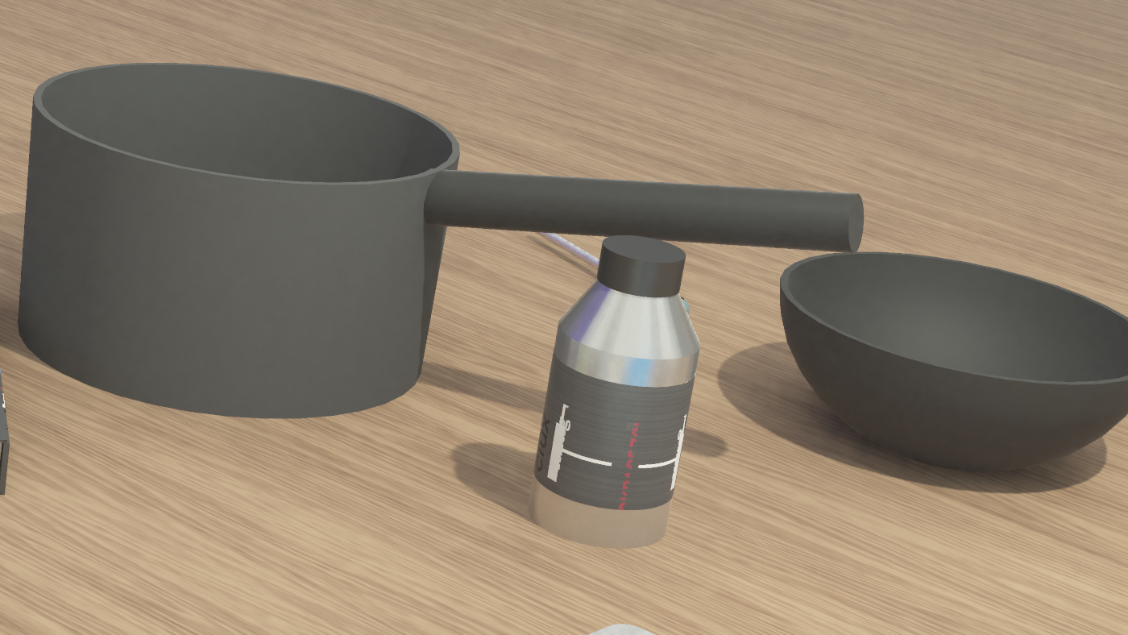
[INFO] viewer distance to the bowl at column 960, row 336: 45.8 inches.
[INFO] the pot at column 296, row 255 depth: 38.9 inches.
[INFO] estimated depth of the bottle at column 617, row 401: 36.4 inches.
[INFO] further back: the point at column 586, row 371 or the point at column 676, row 56: The point at column 676, row 56.
[INFO] range to the point at column 462, row 309: 46.1 inches.
